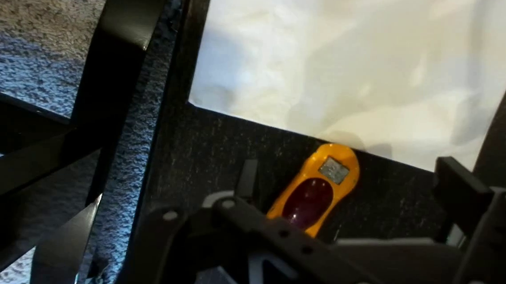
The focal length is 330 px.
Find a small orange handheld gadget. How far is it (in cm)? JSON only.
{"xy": [325, 181], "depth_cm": 17.6}
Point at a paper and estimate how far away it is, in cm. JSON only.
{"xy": [360, 58], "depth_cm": 17.5}
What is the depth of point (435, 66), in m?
0.177
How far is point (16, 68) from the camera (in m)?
0.569
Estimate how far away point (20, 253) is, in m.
0.355
